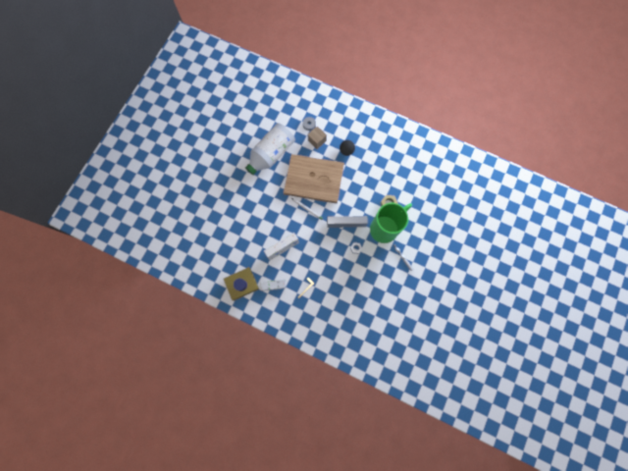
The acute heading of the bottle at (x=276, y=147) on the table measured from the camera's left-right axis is 50 deg.
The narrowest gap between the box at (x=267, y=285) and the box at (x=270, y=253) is 54 millimetres.
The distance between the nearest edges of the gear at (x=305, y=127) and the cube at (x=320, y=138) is 13 millimetres.
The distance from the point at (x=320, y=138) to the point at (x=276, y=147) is 123 millimetres.
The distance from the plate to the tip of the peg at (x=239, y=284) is 27 millimetres.
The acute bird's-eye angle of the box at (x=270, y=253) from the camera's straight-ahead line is 58 deg.
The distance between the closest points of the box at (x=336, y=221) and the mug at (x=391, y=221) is 11 millimetres.
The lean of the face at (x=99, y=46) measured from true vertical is 0 deg.
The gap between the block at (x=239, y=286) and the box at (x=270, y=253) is 52 millimetres.
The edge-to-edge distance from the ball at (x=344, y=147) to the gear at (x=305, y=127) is 90 millimetres.
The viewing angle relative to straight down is 13 deg.
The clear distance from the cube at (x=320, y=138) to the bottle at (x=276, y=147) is 36 millimetres.
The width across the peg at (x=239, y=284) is 29 millimetres.
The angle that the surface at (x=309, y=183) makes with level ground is 1 deg.
